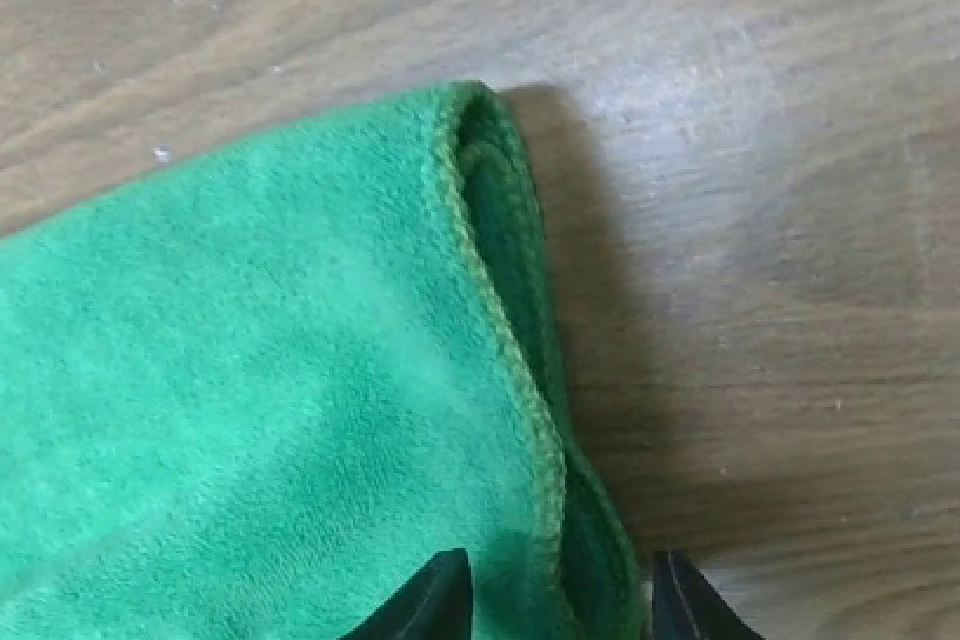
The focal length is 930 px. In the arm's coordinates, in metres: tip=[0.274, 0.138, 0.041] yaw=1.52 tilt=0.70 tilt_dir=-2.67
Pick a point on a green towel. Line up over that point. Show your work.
Green towel: at (158, 434)
Where the gripper would land: (559, 574)
Offset right in the picture: about -0.091 m
Offset up in the picture: about 0.013 m
Picture right, in the arm's axes = (cos(yaw), sin(yaw)) = (cos(1.52), sin(1.52)) = (0.051, 0.999)
Picture up, in the arm's axes = (-sin(yaw), cos(yaw)) = (-0.999, 0.051)
Move = offset right * picture right + offset up * picture up = -0.091 * (0.051, 0.999) + 0.013 * (-0.999, 0.051) = (-0.018, -0.090) m
New position = tip + move = (0.274, 0.138) + (-0.018, -0.090) = (0.256, 0.048) m
Distance to move = sqrt((-0.018)^2 + (-0.090)^2) = 0.092 m
Lined up before moving (within 0.02 m)? 0.092 >= 0.02, so no
